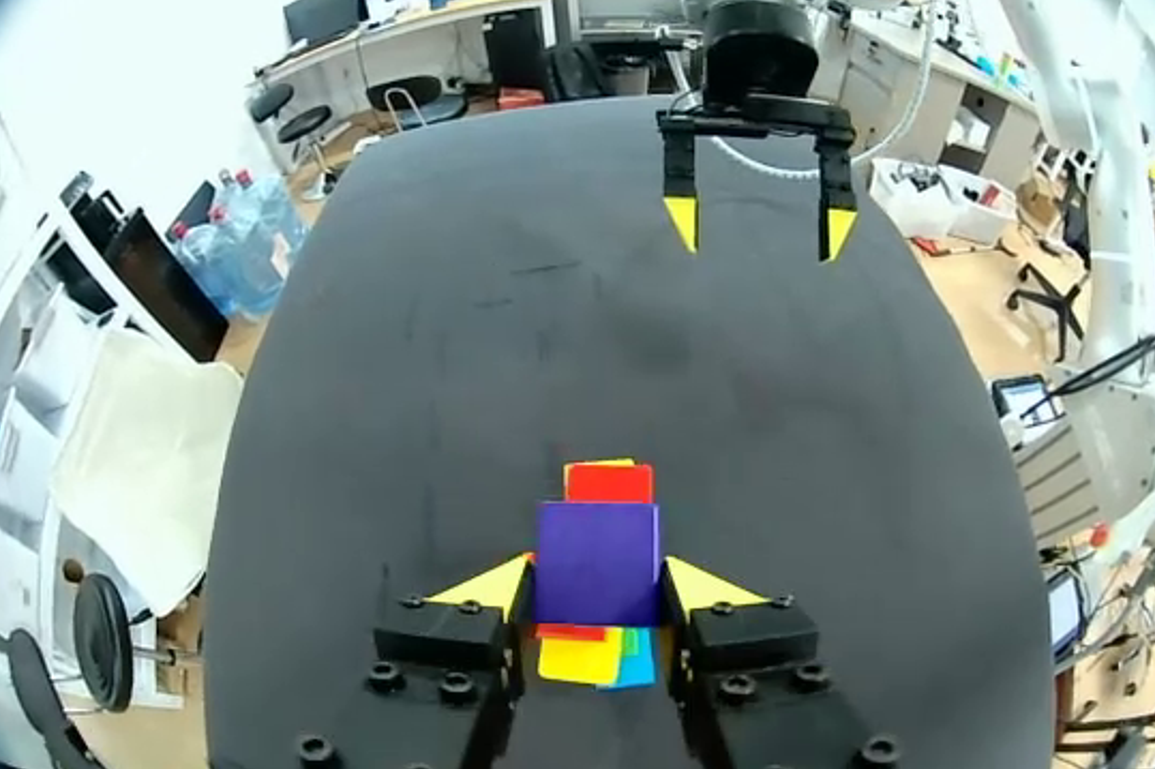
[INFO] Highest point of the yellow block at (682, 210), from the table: 103 millimetres
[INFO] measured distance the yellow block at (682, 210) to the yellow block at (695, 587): 238 millimetres
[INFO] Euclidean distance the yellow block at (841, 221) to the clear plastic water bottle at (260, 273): 1893 millimetres
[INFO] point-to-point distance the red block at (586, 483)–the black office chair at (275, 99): 2591 millimetres
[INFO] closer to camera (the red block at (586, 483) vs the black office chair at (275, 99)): the red block
